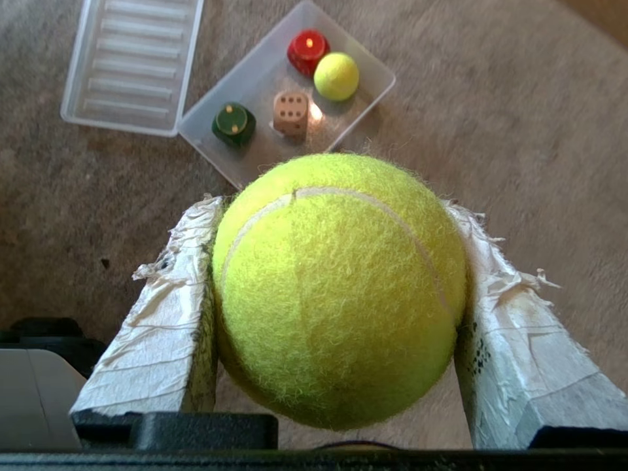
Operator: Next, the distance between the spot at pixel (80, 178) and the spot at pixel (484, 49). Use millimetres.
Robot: 661
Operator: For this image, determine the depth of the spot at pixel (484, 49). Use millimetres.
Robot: 677
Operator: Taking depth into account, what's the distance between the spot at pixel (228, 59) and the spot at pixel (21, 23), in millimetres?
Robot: 335
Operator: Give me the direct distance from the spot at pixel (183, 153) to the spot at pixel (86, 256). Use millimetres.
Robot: 211
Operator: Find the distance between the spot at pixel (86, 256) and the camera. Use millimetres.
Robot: 613
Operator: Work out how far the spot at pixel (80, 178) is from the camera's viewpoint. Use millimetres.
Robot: 624
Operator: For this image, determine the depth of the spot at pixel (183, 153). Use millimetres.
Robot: 636
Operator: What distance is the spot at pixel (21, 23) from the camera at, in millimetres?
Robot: 644
